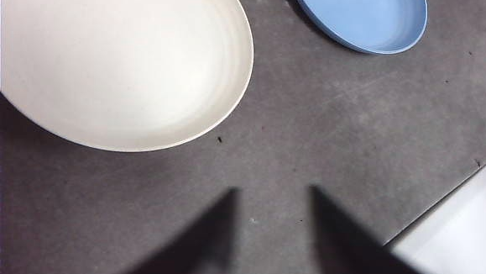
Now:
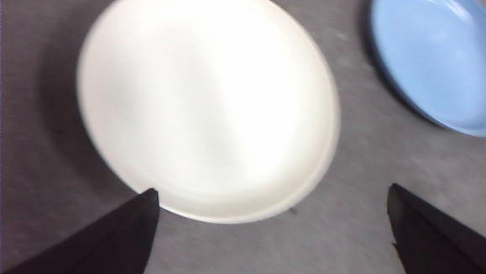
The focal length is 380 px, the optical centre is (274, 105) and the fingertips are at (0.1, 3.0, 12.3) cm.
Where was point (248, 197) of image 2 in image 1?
[170, 129]
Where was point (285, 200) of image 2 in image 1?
[207, 128]
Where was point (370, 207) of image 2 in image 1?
[295, 128]
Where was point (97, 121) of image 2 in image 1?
out of view
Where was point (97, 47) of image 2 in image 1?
out of view
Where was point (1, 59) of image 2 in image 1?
out of view
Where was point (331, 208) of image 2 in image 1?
[258, 134]
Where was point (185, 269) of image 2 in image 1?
[113, 202]
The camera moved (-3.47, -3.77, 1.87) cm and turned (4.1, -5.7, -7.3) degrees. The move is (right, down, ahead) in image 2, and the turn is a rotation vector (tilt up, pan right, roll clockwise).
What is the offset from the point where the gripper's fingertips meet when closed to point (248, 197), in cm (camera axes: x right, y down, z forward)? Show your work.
Match in image 1: (170, 129)
Lens distortion: small
Without the rotation = (170, 129) rotated by (-4.1, 5.7, 7.3) degrees = (205, 145)
Shift in y = 145 - 197 = -52 px
Pixels from centre = 145 - 105 = 40 px
Depth = (focal length * move down - pixels from centre * move ahead) / shift = (380 * (-3.77) - 40 * 1.87) / (-52) = (-1432.6 - 74.8) / (-52) = -1507.4 / (-52) = 29.0 cm
Right of the camera = (x - centre x) * depth / focal length = (248 - 274) * 29.0 / 380 = -2.0 cm
Down from the camera = (y - centre y) * depth / focal length = (197 - 105) * 29.0 / 380 = 7.0 cm
Offset = (right, down, depth) - fingertips = (-2.0, 7.0, 29.0) - (0.1, 3.0, 12.3) = (-2.1, 4.0, 16.7) cm
Would closing now pinch that exact spot? no
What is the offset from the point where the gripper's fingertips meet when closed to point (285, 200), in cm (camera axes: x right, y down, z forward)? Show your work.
Match in image 1: (207, 128)
Lens distortion: small
Without the rotation = (207, 128) rotated by (-4.1, 5.7, 7.3) degrees = (241, 149)
Shift in y = 149 - 200 = -51 px
Pixels from centre = 149 - 105 = 44 px
Depth = (focal length * move down - pixels from centre * move ahead) / shift = (380 * (-3.77) - 44 * 1.87) / (-51) = (-1432.6 - 82.28) / (-51) = -1514.88 / (-51) = 29.7 cm
Right of the camera = (x - centre x) * depth / focal length = (285 - 274) * 29.7 / 380 = 0.9 cm
Down from the camera = (y - centre y) * depth / focal length = (200 - 105) * 29.7 / 380 = 7.4 cm
Offset = (right, down, depth) - fingertips = (0.9, 7.4, 29.7) - (0.1, 3.0, 12.3) = (0.8, 4.4, 17.4) cm
Would closing now pinch that exact spot? no
